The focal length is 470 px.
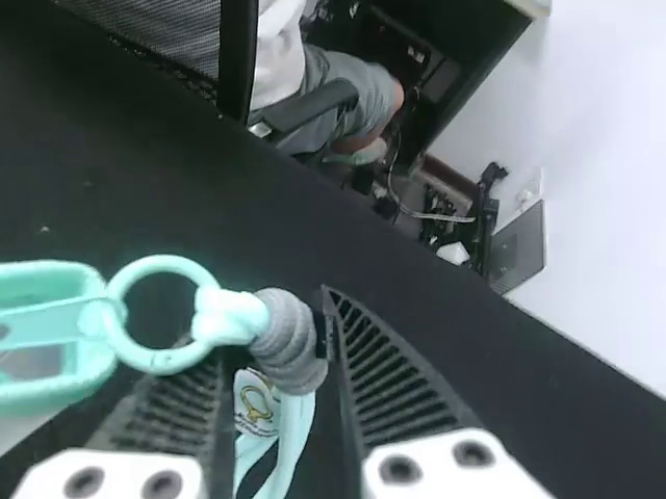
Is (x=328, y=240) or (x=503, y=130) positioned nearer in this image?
(x=328, y=240)

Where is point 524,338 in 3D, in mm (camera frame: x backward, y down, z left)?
(-416, 83, -173)

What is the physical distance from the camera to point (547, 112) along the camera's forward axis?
1062 millimetres

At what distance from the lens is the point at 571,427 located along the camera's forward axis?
37.9 cm

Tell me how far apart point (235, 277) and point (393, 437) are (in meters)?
0.26

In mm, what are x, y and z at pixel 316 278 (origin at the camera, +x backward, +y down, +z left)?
(-364, 27, 8)

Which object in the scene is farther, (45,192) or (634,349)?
(634,349)

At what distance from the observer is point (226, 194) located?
14.81 inches

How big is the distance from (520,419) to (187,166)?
32.5 centimetres

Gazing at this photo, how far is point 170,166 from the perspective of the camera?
1.215 feet

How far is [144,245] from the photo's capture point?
1.057 ft

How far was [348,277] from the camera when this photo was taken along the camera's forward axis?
37.6cm

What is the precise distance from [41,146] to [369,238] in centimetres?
25.9

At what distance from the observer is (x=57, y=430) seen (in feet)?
0.80

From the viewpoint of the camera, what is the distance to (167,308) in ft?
1.01

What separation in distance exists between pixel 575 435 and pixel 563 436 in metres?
0.01

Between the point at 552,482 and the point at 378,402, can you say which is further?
the point at 552,482

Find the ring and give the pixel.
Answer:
(161,265)
